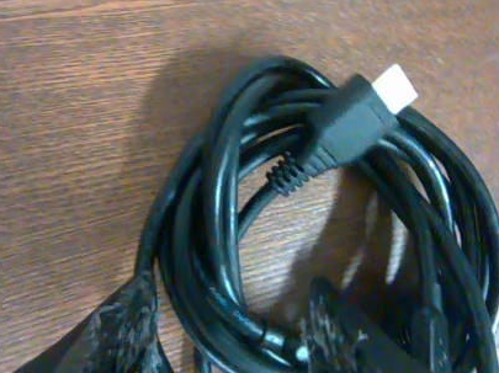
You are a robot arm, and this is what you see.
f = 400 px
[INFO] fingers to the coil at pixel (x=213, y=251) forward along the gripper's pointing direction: 1.9 cm
